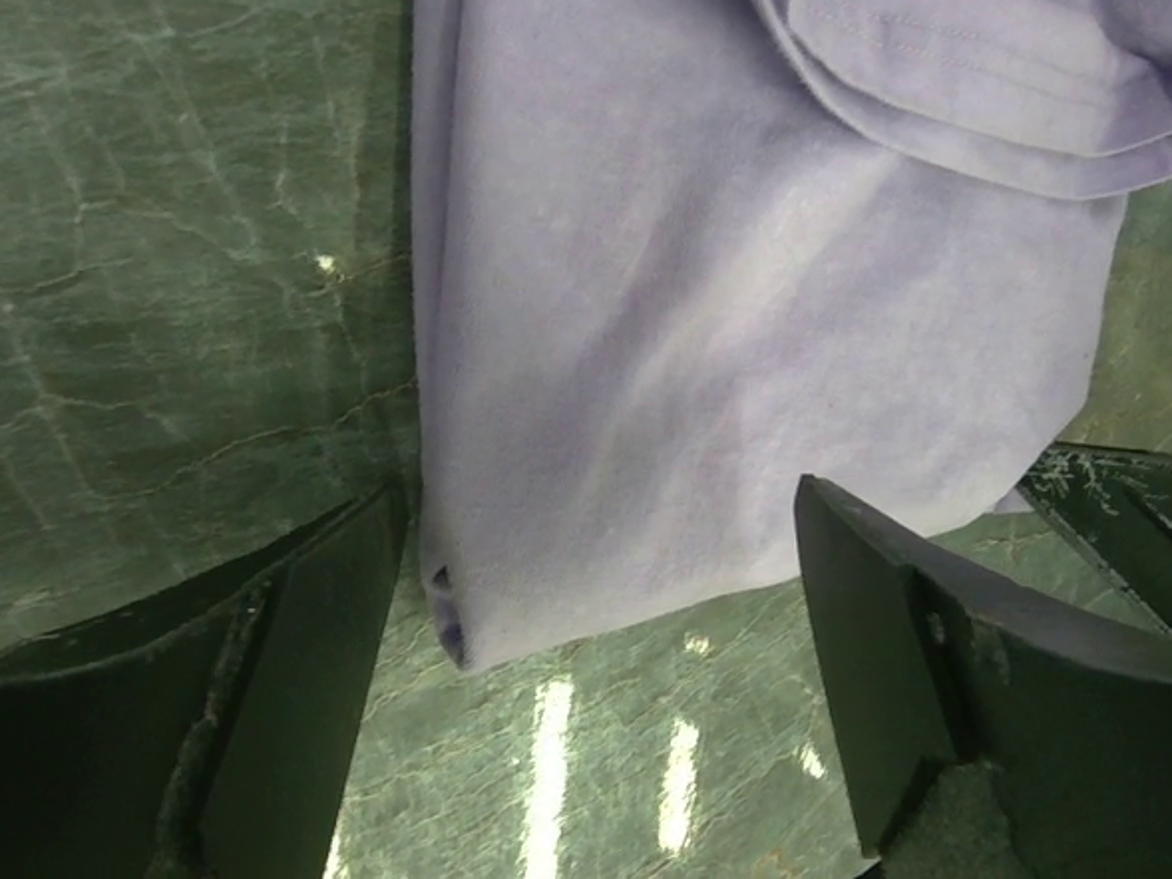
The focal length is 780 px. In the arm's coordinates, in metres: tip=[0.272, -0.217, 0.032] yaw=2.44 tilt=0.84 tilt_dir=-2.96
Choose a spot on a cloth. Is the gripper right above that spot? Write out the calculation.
Cloth: at (771, 191)
Where the gripper would land: (571, 490)
Error right in the image ≈ 0.052 m
Error up in the image ≈ 0.057 m
Image right, in the arm's axes = (cos(yaw), sin(yaw)) = (cos(2.44), sin(2.44)) = (-0.764, 0.645)
Image up, in the arm's axes = (-sin(yaw), cos(yaw)) = (-0.645, -0.764)
Move = error right × image right + error up × image up = 0.052 × (-0.764, 0.645) + 0.057 × (-0.645, -0.764) = (-0.076, -0.010) m
Target = tip + move = (0.272, -0.217) + (-0.076, -0.010) = (0.196, -0.227) m
Distance to move = √((-0.076)² + (-0.010)²) = 0.077 m
Lined up (within 0.02 m)? 0.077 ≥ 0.02, so no
